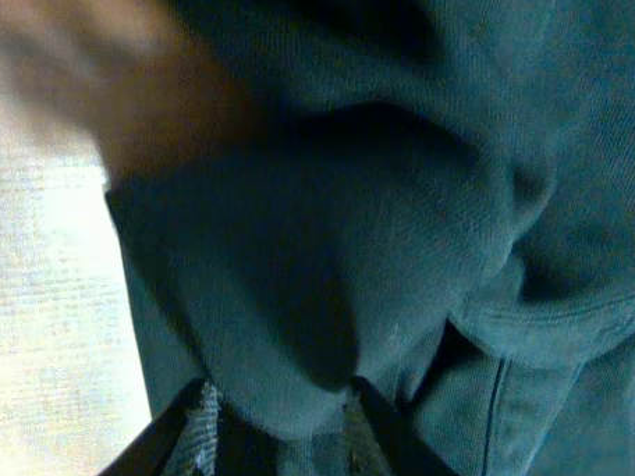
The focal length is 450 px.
- further back: the point at (93, 279) or the point at (437, 125): The point at (93, 279).
- depth of the point at (520, 119): 11.4 centimeters.
- depth reading for the point at (532, 70): 11.5 centimeters.
- the point at (503, 464) compared to the point at (263, 324), nearer: The point at (263, 324).
- the point at (13, 352) depth (from camera): 13.2 centimeters.
